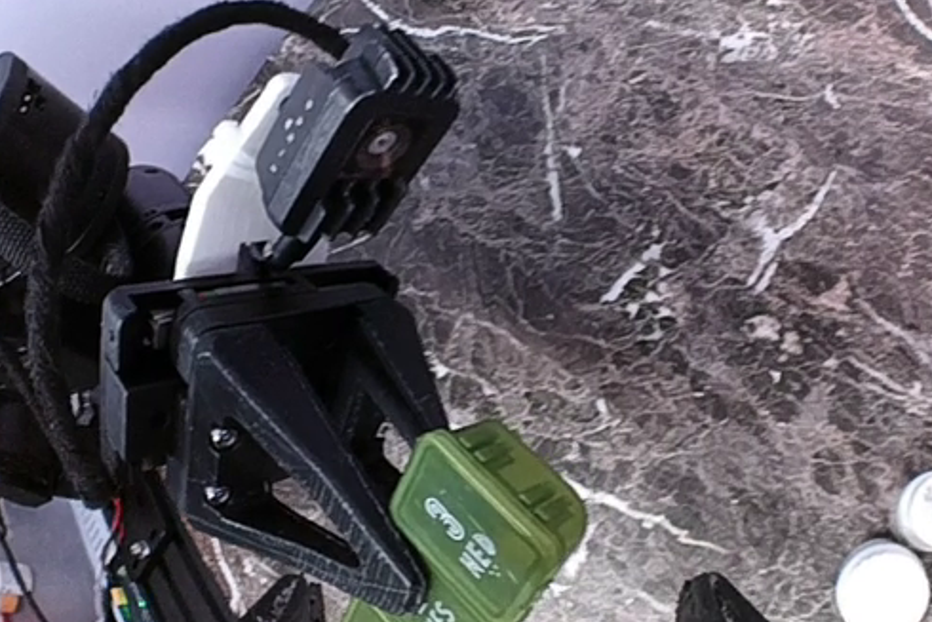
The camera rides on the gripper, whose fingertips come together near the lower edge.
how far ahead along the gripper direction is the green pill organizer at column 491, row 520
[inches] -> 1.2 inches
